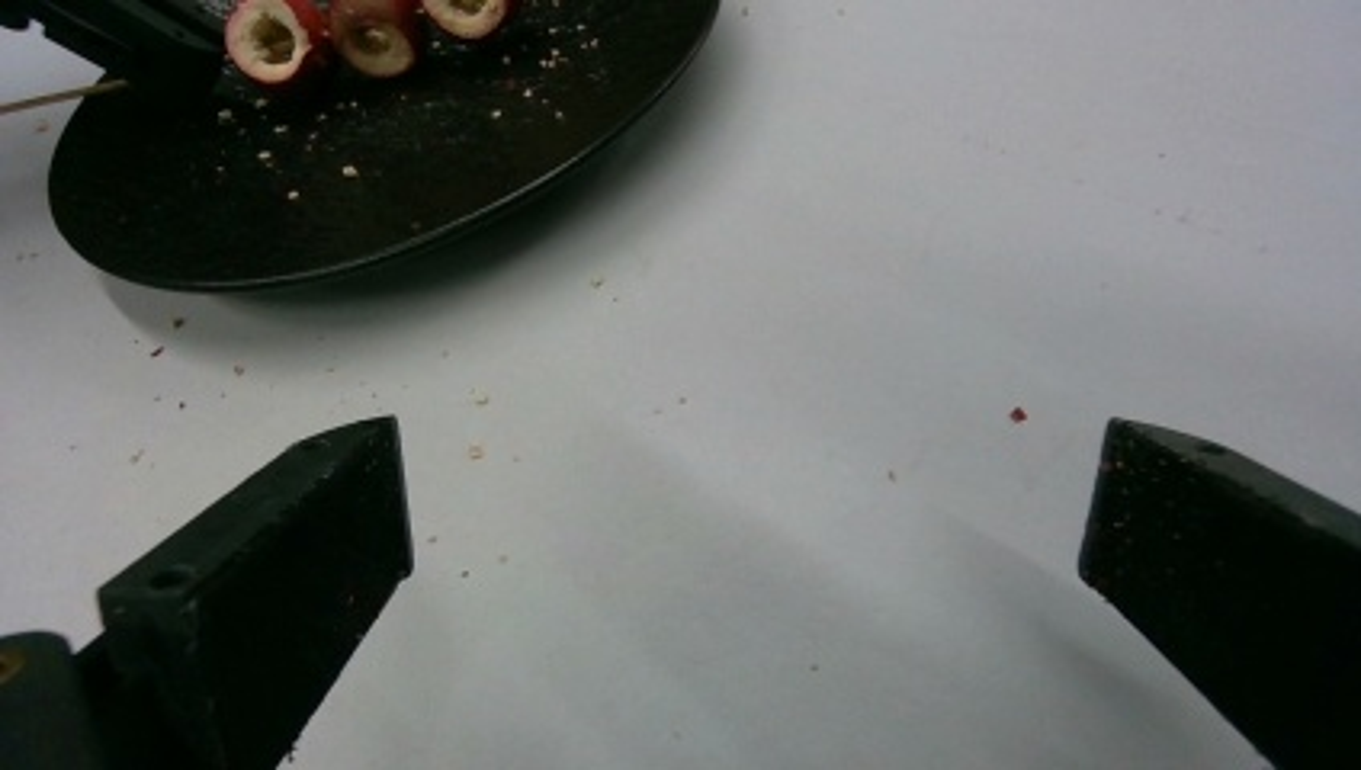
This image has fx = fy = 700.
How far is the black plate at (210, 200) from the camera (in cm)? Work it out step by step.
Actual size: about 16.9 cm
Edge pixels: (55, 222), (669, 84)
Size in the image = sqrt((669 - 55)^2 + (222 - 84)^2) = 629 px
Distance = focal length * actual size / size in the image = 700 * 16.9 / 629 = 18.8 cm
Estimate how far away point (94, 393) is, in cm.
17.8
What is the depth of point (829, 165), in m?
0.18
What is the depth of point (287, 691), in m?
0.06
